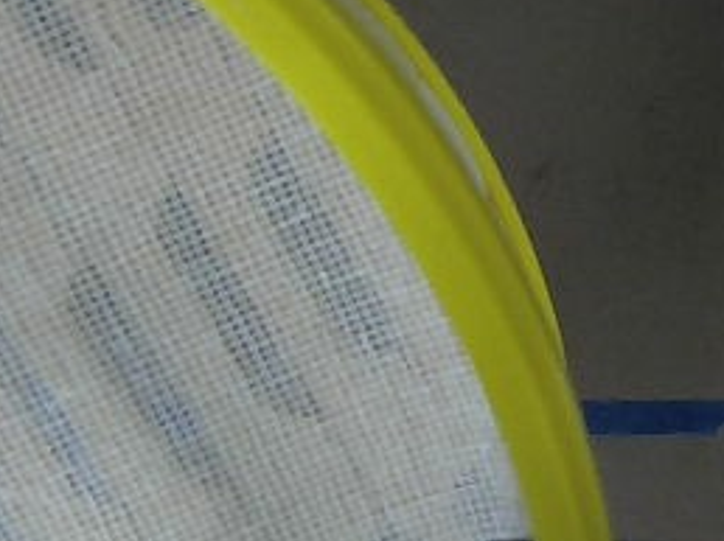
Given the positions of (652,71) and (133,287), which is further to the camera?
(652,71)

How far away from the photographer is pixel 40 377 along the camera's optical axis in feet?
0.55

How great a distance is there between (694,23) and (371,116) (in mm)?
211

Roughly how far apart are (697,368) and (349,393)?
19.6cm

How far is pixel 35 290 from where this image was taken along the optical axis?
0.535 ft

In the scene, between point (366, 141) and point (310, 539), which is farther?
point (310, 539)

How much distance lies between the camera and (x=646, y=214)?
1.067 ft

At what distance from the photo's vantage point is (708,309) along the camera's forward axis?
333 millimetres

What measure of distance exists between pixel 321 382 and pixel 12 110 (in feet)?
0.16

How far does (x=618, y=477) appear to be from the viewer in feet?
1.14

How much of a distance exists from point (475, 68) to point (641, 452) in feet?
0.37

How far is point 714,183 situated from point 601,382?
0.196ft

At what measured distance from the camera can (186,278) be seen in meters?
0.16

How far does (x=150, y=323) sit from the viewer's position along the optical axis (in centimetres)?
16.3

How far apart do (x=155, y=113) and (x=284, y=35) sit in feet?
0.13

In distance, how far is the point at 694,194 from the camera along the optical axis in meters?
0.32

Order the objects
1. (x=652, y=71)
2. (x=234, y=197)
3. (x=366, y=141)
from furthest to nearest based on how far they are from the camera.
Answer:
(x=652, y=71), (x=234, y=197), (x=366, y=141)

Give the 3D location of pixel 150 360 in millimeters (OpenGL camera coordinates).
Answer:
(-26, -11, -165)

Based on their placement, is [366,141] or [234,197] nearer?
[366,141]

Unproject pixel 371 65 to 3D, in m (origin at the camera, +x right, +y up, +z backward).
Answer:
(0.001, 0.019, -0.120)

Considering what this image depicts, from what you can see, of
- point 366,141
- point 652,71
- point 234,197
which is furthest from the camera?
point 652,71

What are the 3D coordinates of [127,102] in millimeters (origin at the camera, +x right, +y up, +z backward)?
(-27, 20, -154)

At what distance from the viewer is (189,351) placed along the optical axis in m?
0.16
